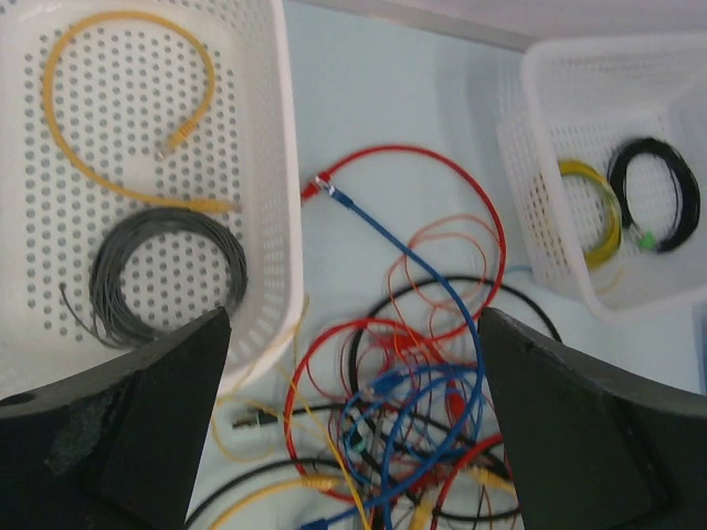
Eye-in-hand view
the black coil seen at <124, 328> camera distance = 0.340 meters
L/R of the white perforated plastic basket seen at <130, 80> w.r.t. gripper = left
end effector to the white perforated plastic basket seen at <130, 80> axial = 0.284 meters
